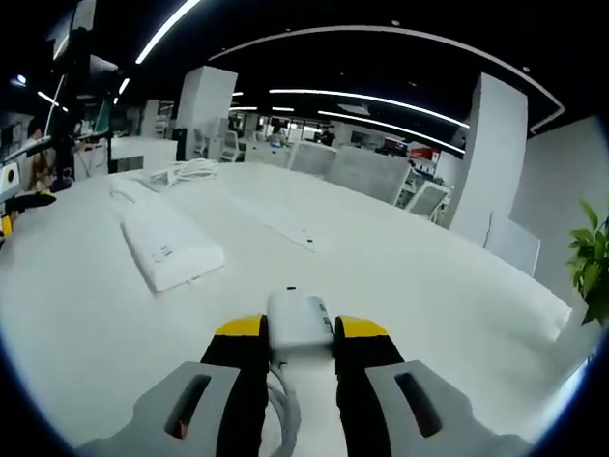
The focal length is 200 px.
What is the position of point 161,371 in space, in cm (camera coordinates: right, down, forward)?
(-10.5, 10.6, 9.4)

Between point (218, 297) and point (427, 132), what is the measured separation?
4.898 metres

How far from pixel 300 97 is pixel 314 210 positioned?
186.28 inches

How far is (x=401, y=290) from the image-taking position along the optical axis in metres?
0.263

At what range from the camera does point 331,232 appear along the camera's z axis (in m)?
0.396

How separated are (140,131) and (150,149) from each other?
169.12 inches

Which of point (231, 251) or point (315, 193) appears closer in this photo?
point (231, 251)

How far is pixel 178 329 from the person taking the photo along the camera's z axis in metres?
0.135

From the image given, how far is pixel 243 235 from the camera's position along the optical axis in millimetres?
311

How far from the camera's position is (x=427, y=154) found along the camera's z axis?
3758 mm

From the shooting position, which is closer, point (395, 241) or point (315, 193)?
point (395, 241)

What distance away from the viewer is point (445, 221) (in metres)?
2.152

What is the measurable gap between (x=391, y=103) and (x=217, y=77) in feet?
12.970

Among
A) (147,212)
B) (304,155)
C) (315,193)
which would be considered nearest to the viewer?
(147,212)

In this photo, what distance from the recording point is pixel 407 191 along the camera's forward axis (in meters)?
2.095

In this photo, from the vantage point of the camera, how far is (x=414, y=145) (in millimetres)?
3844

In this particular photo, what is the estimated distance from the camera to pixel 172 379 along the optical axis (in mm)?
45

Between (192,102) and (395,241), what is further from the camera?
(192,102)

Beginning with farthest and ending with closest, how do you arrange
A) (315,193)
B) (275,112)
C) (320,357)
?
(275,112) → (315,193) → (320,357)

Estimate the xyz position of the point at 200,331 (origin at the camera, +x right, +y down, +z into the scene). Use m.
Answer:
(-0.090, 0.090, 0.143)

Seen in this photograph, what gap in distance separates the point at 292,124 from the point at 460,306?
4.979 m

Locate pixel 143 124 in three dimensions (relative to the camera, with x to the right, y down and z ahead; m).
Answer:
(-4.537, -2.956, 3.824)
